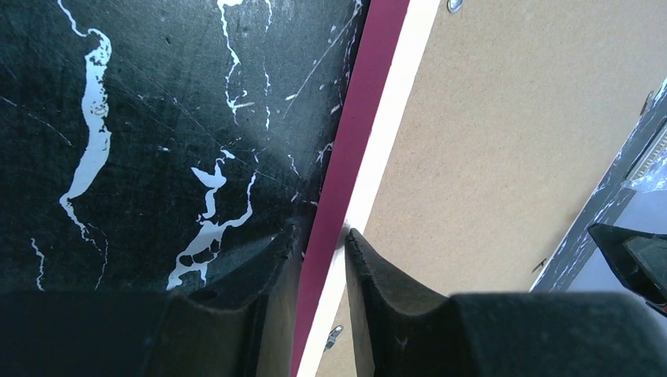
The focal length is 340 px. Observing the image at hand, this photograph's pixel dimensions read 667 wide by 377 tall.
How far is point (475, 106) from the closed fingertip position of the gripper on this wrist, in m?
0.10

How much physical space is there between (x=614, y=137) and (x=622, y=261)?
0.445 ft

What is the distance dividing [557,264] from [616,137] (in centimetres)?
24.8

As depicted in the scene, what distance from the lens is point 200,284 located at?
0.14 metres

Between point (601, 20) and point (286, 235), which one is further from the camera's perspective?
point (601, 20)

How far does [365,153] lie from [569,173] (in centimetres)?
24.7

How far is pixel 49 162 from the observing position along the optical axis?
0.304ft

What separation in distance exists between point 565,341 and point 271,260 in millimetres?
81

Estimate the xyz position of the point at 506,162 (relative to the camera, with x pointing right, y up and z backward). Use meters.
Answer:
(0.113, 0.019, -0.214)

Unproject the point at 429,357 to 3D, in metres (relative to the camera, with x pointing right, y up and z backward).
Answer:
(0.013, -0.021, -0.043)

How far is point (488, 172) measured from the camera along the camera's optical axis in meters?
0.21

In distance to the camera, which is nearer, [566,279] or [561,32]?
[561,32]

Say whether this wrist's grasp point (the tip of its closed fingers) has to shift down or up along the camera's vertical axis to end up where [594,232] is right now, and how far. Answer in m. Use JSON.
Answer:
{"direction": "down", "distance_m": 0.026}

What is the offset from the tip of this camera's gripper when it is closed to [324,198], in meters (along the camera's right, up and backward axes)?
(0.001, 0.015, -0.001)

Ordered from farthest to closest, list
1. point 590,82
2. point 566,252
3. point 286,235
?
point 566,252 → point 590,82 → point 286,235

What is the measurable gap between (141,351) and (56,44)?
87 mm

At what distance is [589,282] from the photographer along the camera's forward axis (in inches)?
25.57

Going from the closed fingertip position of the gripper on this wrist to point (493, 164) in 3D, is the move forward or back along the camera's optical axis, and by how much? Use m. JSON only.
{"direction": "forward", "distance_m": 0.058}

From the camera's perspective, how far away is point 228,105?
11.3 centimetres

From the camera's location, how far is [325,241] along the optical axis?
155 millimetres

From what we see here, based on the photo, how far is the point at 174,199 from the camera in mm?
118

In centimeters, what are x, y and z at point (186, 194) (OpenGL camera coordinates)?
(-5.0, -0.1, -12.0)

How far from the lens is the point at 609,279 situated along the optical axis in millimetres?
627

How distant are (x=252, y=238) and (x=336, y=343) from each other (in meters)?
0.11

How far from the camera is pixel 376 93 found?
12.6 centimetres

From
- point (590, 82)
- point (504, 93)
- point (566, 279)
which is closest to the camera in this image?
point (504, 93)

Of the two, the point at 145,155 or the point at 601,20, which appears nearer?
the point at 145,155
